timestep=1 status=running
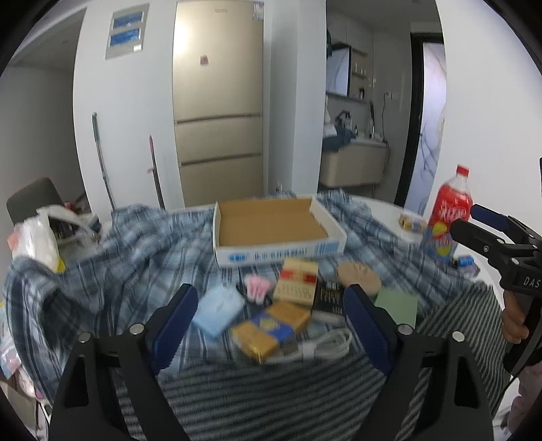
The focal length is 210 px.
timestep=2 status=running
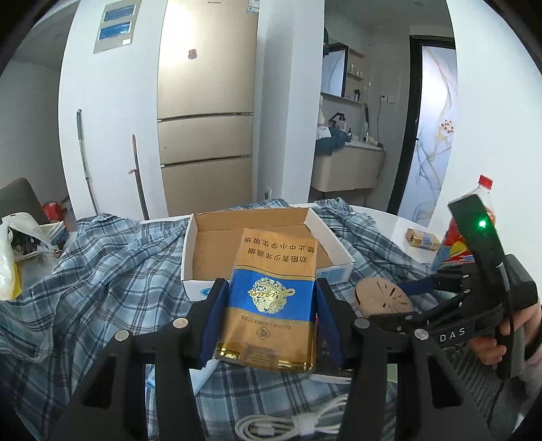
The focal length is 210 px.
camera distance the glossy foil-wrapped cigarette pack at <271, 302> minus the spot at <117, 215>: -128.2 cm
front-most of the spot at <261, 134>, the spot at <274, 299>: the spot at <274, 299>
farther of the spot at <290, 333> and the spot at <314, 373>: the spot at <314, 373>
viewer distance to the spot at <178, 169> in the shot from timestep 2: 101.7 cm
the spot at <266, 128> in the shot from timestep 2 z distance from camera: 150.3 cm
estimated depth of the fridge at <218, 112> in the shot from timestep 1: 101.8 cm
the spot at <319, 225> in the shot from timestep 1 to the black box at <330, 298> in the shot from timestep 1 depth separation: 20.9 cm
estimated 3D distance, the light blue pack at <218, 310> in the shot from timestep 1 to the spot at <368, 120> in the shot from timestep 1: 244.2 cm
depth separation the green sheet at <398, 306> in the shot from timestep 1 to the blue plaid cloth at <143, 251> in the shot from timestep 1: 9.9 cm
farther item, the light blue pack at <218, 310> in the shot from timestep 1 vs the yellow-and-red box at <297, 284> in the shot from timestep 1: the yellow-and-red box
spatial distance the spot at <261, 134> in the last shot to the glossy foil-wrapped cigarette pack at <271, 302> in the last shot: 169.0 cm
